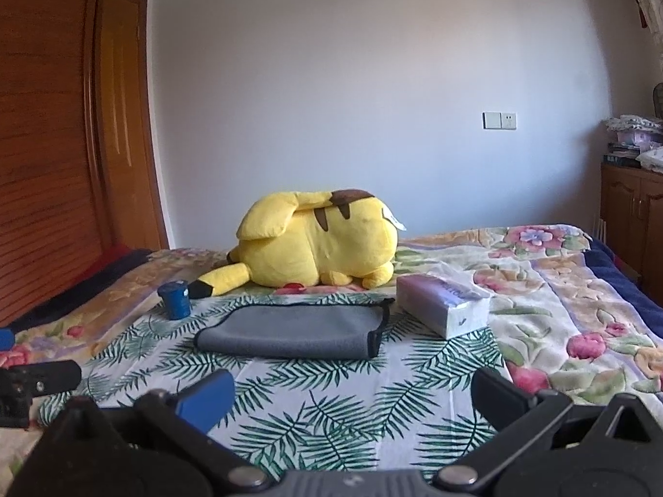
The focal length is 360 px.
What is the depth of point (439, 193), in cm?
174.8
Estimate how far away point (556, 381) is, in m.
0.43
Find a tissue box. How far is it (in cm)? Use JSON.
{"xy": [453, 308], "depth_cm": 51.9}
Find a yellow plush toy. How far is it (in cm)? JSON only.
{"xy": [308, 239], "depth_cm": 82.9}
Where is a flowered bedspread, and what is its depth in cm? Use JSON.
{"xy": [564, 331], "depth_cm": 55.0}
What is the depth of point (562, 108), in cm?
146.2
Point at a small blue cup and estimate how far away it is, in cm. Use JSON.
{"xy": [173, 293], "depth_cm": 65.2}
